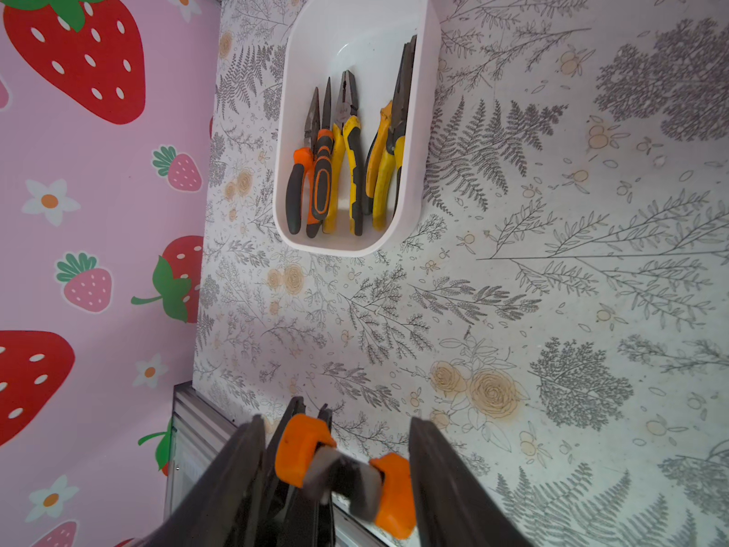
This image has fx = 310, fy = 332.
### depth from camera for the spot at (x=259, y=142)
45.9cm

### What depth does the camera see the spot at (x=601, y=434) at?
24.4cm

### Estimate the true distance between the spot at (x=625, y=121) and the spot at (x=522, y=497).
27.9cm

